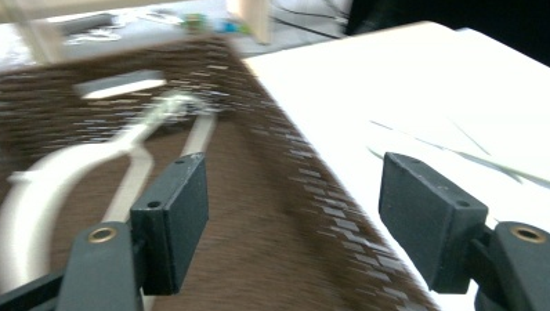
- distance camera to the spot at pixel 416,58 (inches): 22.2
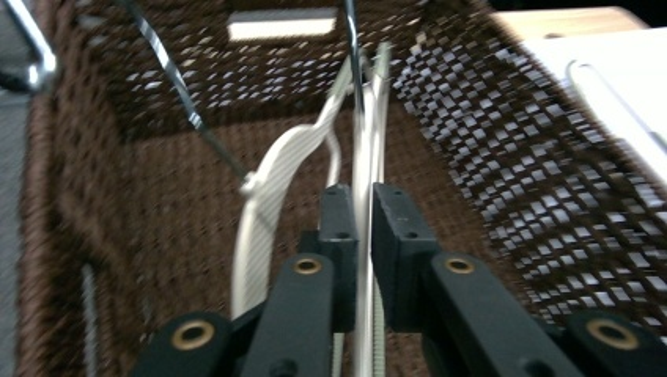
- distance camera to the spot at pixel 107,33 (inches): 8.0
